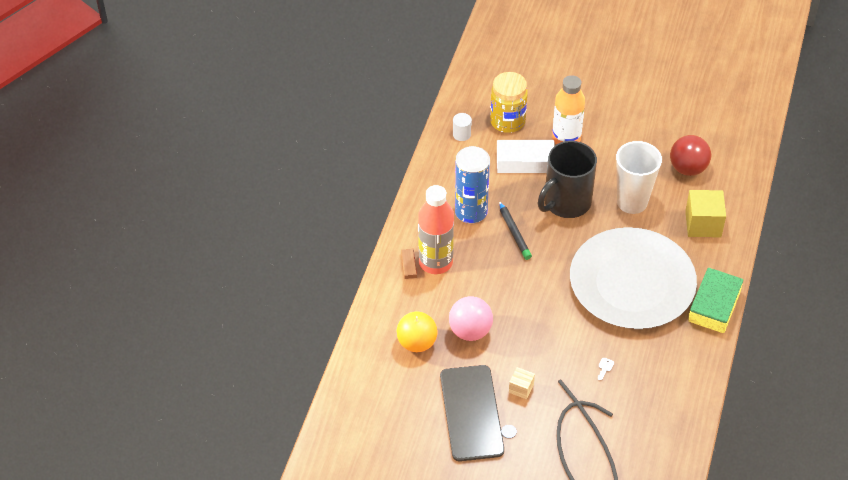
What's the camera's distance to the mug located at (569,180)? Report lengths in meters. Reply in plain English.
Close to 2.47 m.
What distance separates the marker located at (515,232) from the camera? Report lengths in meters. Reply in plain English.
2.51 m or so.
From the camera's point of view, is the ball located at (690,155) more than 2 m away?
yes
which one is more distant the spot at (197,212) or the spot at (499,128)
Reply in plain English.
The spot at (197,212), it's more distant.
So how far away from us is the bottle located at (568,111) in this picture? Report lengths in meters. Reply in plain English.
2.57 m or so.
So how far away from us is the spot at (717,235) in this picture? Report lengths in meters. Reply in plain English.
Close to 2.51 m.
